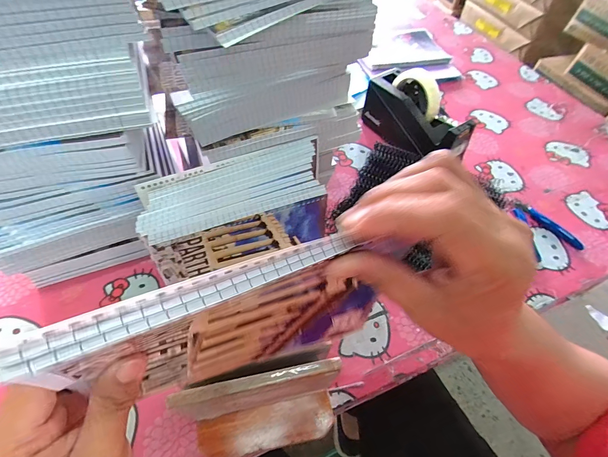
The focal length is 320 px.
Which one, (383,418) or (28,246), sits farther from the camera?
(383,418)

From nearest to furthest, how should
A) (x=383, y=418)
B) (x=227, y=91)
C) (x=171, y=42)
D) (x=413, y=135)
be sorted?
1. (x=171, y=42)
2. (x=227, y=91)
3. (x=383, y=418)
4. (x=413, y=135)

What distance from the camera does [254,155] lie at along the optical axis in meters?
0.38

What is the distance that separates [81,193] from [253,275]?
0.30m

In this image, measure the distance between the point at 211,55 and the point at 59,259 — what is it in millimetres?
323

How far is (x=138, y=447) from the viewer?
1.105 feet

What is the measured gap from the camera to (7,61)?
8.73 inches

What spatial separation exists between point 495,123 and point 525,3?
59.15 inches

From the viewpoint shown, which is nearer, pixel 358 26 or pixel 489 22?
pixel 358 26

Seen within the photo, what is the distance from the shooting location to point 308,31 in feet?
0.98

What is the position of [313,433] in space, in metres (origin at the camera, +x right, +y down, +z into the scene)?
(0.011, 0.223, 0.346)

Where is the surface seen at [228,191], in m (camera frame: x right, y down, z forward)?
(-0.083, -0.041, 0.353)

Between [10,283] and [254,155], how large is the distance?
0.38m

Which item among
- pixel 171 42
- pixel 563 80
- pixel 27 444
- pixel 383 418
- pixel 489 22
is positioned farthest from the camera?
pixel 489 22

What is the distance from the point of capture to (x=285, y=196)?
36.4 cm

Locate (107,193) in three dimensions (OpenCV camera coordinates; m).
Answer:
(-0.210, -0.037, 0.340)

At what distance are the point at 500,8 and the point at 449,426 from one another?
85.16 inches

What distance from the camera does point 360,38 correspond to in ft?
1.08

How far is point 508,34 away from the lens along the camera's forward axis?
1.76 metres

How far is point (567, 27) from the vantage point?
141.3cm

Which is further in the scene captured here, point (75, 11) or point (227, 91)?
point (227, 91)

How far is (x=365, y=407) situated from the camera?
0.49 metres

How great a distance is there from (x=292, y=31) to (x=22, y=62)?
0.21 meters
